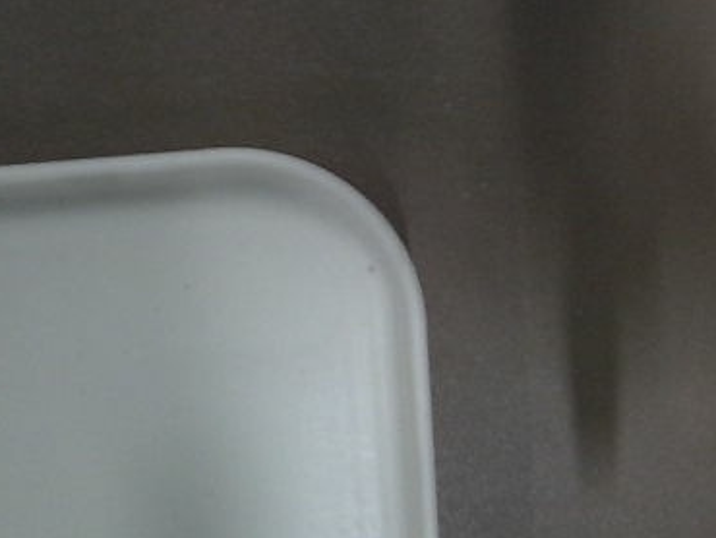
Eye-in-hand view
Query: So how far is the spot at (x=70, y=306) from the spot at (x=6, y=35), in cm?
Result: 5 cm
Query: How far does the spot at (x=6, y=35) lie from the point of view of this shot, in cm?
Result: 16 cm
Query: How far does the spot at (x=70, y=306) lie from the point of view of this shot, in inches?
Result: 7 in
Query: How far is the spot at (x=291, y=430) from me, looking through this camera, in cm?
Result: 18 cm
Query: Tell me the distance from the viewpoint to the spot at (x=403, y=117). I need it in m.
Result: 0.17 m
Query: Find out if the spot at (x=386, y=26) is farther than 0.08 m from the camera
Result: yes
